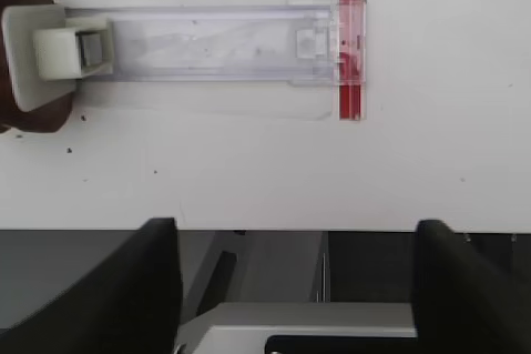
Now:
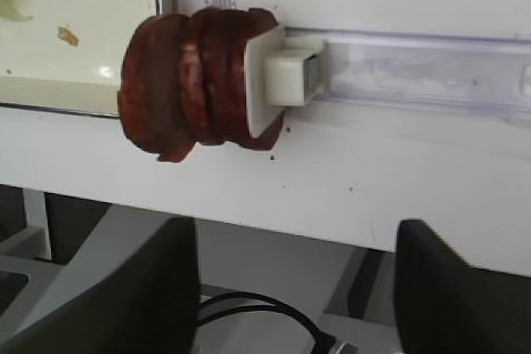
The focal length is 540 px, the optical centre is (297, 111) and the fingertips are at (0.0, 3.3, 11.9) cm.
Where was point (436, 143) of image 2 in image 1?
[230, 114]
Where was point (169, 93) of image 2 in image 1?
out of view
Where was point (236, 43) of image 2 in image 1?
out of view
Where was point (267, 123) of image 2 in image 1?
[45, 100]
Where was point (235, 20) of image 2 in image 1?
out of view
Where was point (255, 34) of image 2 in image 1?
[17, 4]
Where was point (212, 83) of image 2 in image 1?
out of view
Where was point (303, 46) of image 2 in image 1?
[83, 23]
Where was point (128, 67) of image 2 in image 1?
out of view
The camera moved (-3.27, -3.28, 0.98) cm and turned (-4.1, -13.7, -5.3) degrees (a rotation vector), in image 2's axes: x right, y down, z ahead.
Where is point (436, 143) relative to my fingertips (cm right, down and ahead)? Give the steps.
In image 1: (230, 114)
Lens distortion: small
Without the rotation = (230, 114) rotated by (4.1, 13.7, 5.3) degrees = (361, 75)
Shift in x = 361 - 436 = -75 px
Pixels from centre = 361 - 297 = 64 px
Depth = (focal length * move right - pixels from centre * move ahead) / shift = (540 * (-3.27) - 64 * 0.98) / (-75) = (-1765.8 - 62.72) / (-75) = -1828.52 / (-75) = 24.4 cm
Right of the camera = (x - centre x) * depth / focal length = (436 - 297) * 24.4 / 540 = 6.3 cm
Down from the camera = (y - centre y) * depth / focal length = (143 - 111) * 24.4 / 540 = 1.4 cm
Offset = (right, down, depth) - fingertips = (6.3, 1.4, 24.4) - (0.0, 3.3, 11.9) = (6.3, -1.9, 12.5) cm
Would the fingertips close on that exact spot? no
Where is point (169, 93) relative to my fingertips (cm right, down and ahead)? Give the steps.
In image 1: out of view, so can't triangulate
Estimated depth: about 21.2 cm
Right of the camera = (x - centre x) * depth / focal length = (169 - 297) * 21.2 / 540 = -5.0 cm
Down from the camera = (y - centre y) * depth / focal length = (93 - 111) * 21.2 / 540 = -0.7 cm
Offset = (right, down, depth) - fingertips = (-5.0, -0.7, 21.2) - (0.0, 3.3, 11.9) = (-5.0, -4.0, 9.3) cm
Would the fingertips close on that exact spot? no
